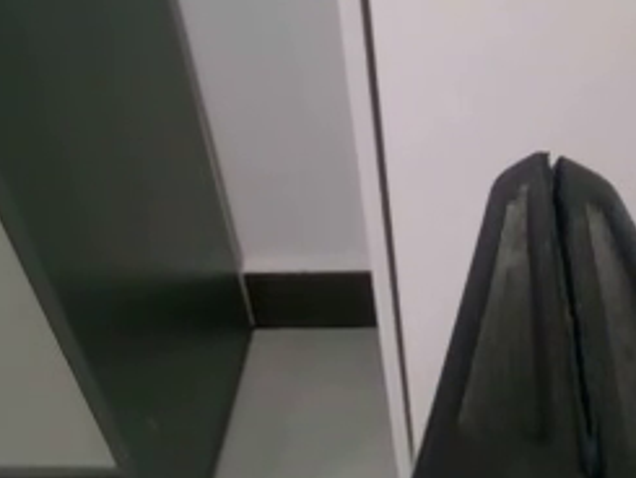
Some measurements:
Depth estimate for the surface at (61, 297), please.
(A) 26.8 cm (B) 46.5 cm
B
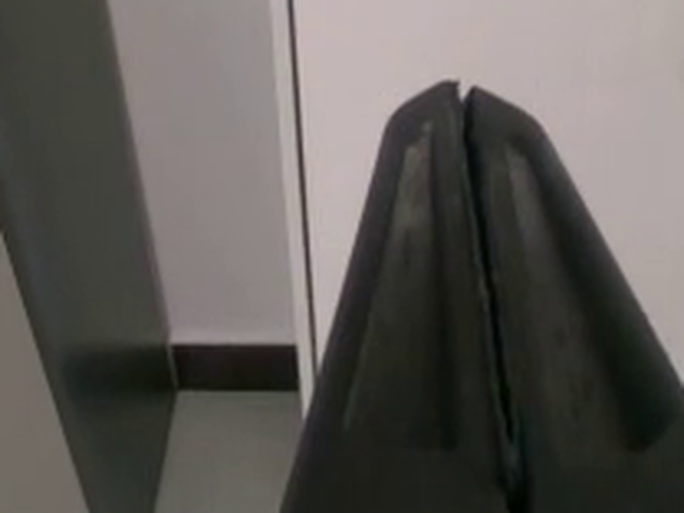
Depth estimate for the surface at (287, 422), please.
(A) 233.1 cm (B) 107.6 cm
B
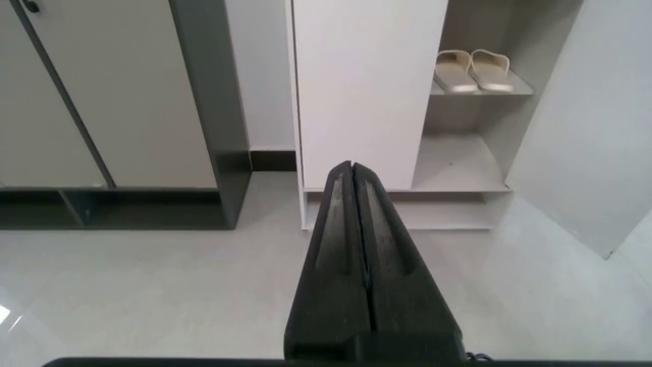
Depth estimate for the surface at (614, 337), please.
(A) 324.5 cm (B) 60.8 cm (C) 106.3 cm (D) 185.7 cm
B
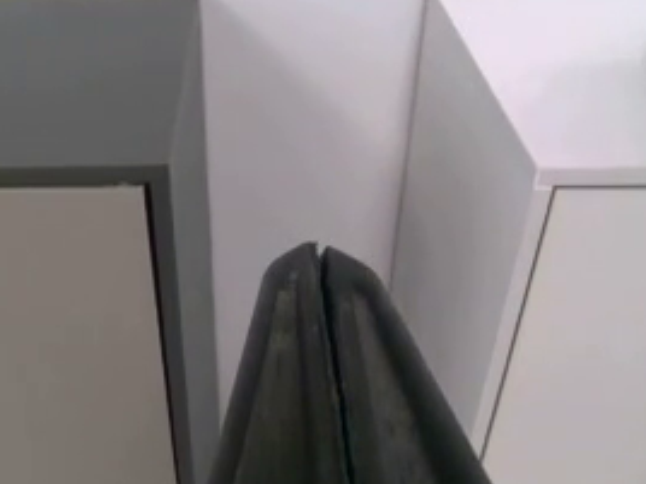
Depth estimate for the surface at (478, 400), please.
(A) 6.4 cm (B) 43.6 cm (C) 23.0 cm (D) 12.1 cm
B
